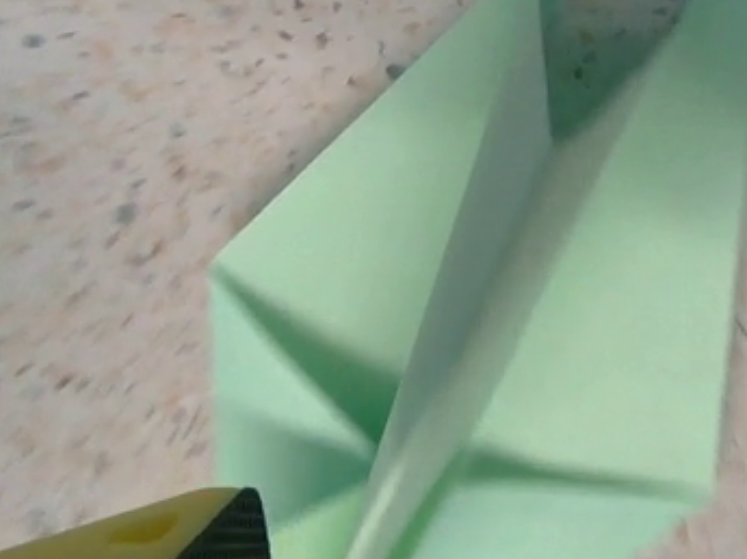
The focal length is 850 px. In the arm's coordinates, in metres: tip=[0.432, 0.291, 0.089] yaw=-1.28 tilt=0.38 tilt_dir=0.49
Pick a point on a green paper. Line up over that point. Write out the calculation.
Green paper: pixel (499, 380)
Spot straight below the gripper: (541, 361)
Error right in the image ~ -0.008 m
Error up in the image ~ -0.004 m
Image right, in the arm's axes = (cos(yaw), sin(yaw)) = (cos(-1.28), sin(-1.28)) = (0.287, -0.958)
Image up, in the arm's axes = (-sin(yaw), cos(yaw)) = (0.958, 0.287)
Move = error right * image right + error up * image up = -0.008 * (0.287, -0.958) + (-0.004) * (0.958, 0.287) = (-0.006, 0.007) m
Target = tip + move = (0.432, 0.291) + (-0.006, 0.007) = (0.426, 0.298) m
Length of the move = sqrt((-0.006)**2 + 0.007**2) = 0.009 m
Lined up before the move (within 0.02 m)? 0.009 < 0.02, so yes
